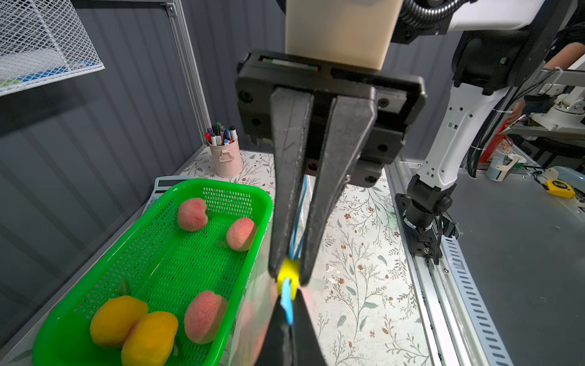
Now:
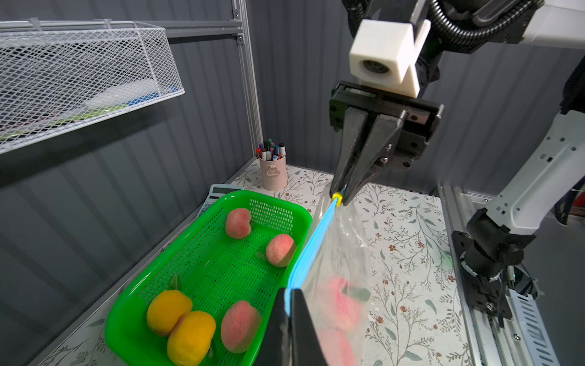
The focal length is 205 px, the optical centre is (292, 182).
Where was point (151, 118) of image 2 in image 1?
[63, 101]
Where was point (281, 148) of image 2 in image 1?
[232, 131]
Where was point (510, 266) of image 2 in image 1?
[438, 216]
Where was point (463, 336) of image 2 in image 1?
[408, 279]
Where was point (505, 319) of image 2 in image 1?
[439, 259]
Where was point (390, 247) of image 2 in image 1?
[346, 216]
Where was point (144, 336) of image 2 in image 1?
[90, 354]
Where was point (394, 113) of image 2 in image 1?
moved
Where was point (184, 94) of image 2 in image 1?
[104, 70]
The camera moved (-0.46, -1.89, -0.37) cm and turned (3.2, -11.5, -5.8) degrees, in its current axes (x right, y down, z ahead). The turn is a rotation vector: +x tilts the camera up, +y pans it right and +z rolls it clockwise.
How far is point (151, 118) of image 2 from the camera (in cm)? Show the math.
In image 1: (63, 101)
Lens distortion: small
Without the rotation = (63, 101) rotated by (-3.2, 11.5, 5.8) degrees = (149, 109)
Parallax in y = 109 - 118 = -9 px, too small to triangulate
Depth ≈ 50.1 cm
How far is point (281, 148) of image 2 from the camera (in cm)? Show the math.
In image 1: (232, 131)
Lens distortion: small
Without the rotation = (232, 131) rotated by (-3.2, 11.5, 5.8) degrees = (280, 141)
Parallax in y = 141 - 148 = -7 px, too small to triangulate
Depth ≈ 67.4 cm
